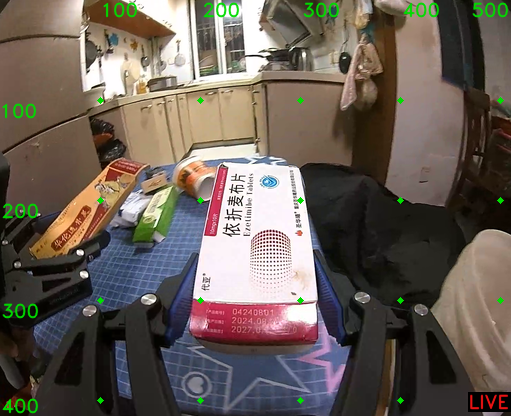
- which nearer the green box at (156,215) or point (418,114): green box at (156,215)
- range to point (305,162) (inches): 46
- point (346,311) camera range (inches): 3
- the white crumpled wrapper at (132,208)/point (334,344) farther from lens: white crumpled wrapper at (132,208)
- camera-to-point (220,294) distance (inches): 4
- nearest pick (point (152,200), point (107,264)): point (107,264)
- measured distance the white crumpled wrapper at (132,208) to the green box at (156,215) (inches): 2
